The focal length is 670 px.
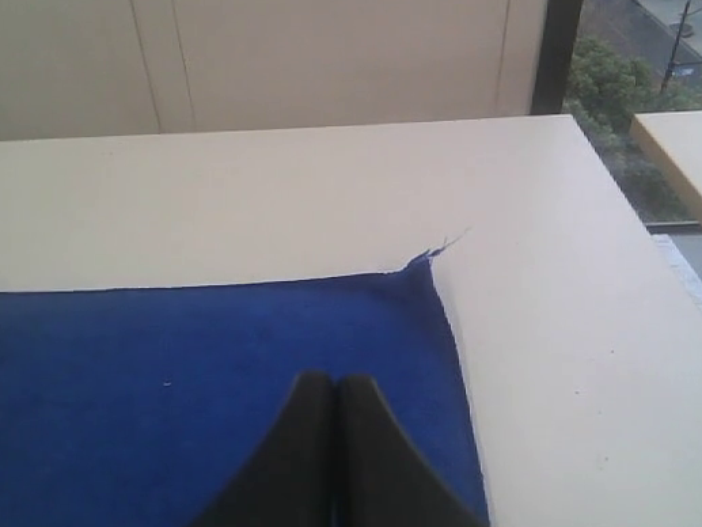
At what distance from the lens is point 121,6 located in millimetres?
996

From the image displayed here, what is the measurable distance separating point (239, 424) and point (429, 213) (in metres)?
0.274

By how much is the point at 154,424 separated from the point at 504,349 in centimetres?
24.7

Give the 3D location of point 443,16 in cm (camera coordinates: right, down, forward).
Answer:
(14.7, -39.4, 106.8)

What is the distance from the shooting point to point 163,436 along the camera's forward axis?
432 millimetres

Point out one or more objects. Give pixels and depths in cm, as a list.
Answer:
- blue towel [171, 412]: 44.7 cm

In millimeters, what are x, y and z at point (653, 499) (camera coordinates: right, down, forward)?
(173, 135, 395)

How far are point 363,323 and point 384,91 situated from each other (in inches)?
28.39

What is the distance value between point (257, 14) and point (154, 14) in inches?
6.16

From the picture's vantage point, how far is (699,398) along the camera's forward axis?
1.474ft

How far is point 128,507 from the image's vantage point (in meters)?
0.394

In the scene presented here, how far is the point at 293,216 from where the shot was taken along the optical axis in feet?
2.032

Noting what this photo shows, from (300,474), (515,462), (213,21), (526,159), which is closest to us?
(300,474)

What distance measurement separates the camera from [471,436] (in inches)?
16.84

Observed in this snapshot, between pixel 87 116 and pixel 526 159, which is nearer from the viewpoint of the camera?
pixel 526 159

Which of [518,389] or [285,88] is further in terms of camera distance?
[285,88]

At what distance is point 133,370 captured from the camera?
1.563 feet

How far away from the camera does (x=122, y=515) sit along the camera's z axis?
0.391 metres
